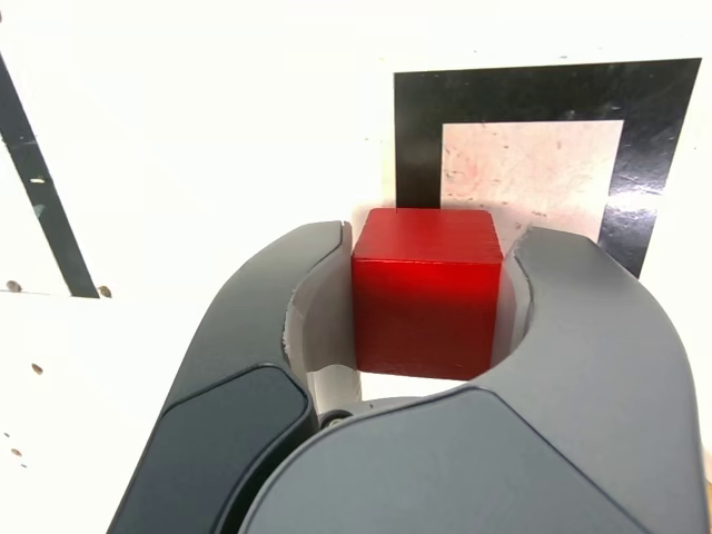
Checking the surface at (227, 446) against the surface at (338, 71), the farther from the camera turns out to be the surface at (338, 71).
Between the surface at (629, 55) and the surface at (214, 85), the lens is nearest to the surface at (629, 55).
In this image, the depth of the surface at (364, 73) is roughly 0.160 metres.
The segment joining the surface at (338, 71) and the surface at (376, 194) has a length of 0.049 metres.
